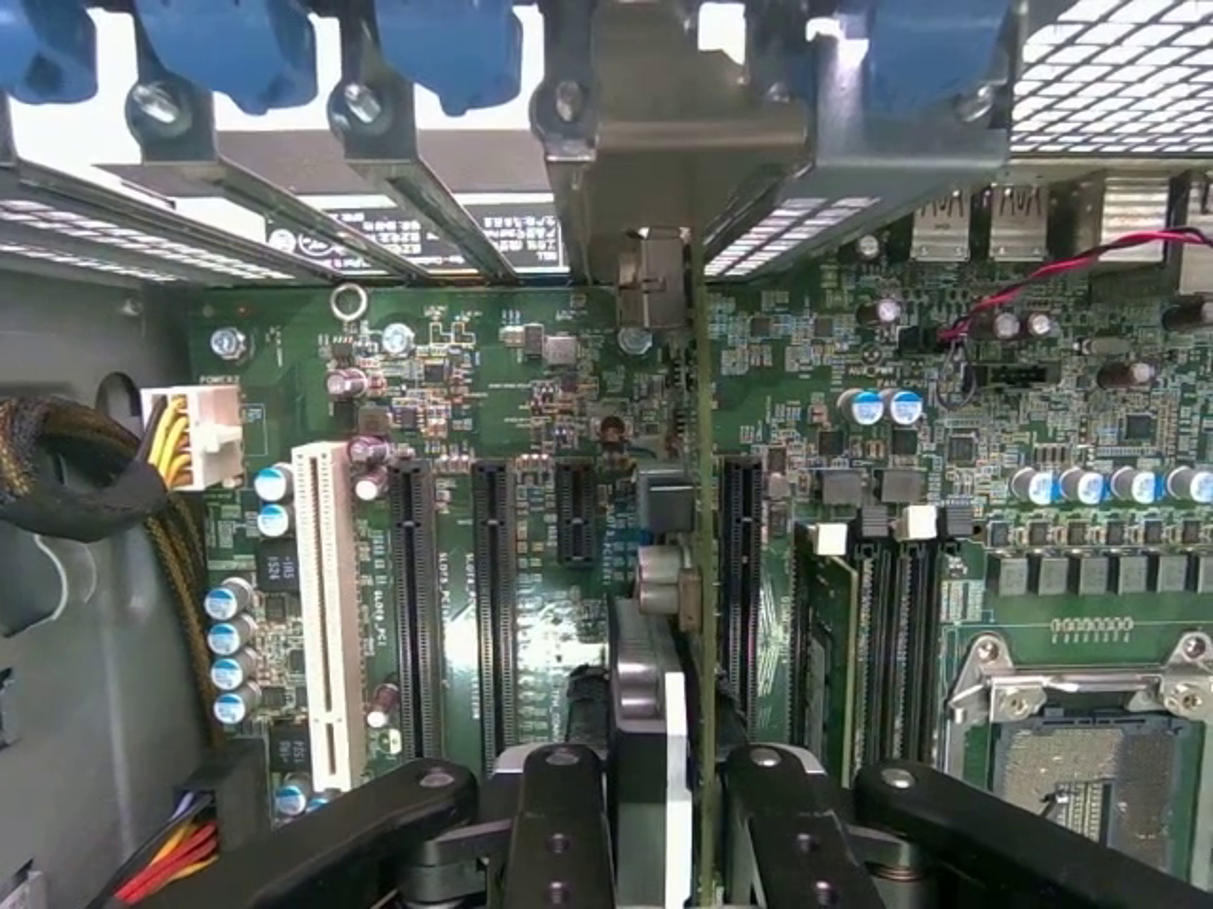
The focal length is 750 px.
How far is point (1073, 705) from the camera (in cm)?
19.7
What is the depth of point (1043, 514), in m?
0.192
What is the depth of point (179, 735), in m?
0.186
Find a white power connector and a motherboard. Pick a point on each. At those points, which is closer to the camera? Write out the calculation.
White power connector: pixel (213, 406), depth ≈ 17.0 cm
Motherboard: pixel (961, 582), depth ≈ 19.3 cm
Compare the depths: 17.0 < 19.3
Closer to the camera: white power connector
